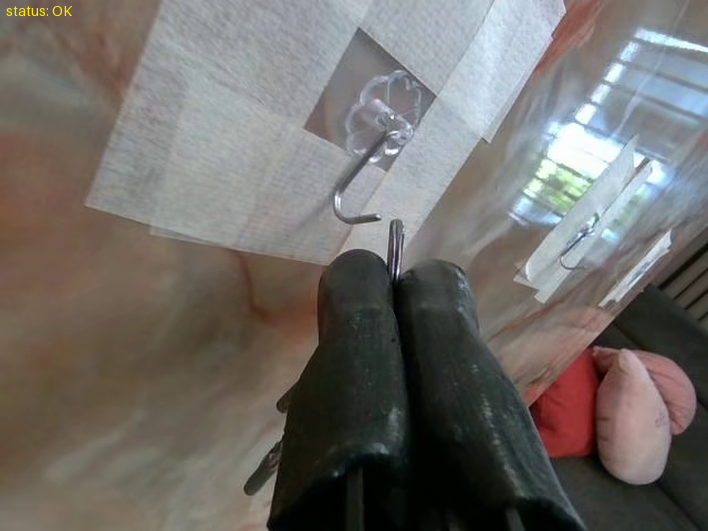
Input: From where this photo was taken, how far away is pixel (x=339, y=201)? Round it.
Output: ~5 inches
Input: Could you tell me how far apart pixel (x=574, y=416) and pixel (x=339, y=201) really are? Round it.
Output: ~37 inches
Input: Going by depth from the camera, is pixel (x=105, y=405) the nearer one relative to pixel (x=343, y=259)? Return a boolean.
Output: False
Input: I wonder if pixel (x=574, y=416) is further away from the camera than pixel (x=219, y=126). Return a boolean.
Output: True
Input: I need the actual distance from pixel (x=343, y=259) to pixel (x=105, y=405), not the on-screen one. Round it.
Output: ~3 inches
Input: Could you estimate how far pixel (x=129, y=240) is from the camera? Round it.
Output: ~4 inches
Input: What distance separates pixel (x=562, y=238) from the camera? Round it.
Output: ~11 inches
